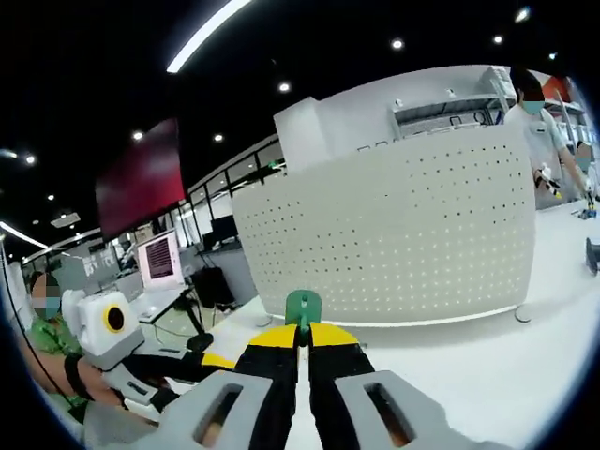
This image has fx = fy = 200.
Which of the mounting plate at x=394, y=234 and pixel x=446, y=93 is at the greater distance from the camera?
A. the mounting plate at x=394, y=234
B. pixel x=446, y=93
B
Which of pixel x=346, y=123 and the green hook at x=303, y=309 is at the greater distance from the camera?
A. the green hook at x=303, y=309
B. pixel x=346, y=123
B
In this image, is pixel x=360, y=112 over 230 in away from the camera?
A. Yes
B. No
B
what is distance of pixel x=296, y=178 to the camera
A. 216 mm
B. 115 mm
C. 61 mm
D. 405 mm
D
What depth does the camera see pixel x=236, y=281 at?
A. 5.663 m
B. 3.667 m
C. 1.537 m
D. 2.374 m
D
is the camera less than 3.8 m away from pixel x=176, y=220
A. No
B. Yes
A
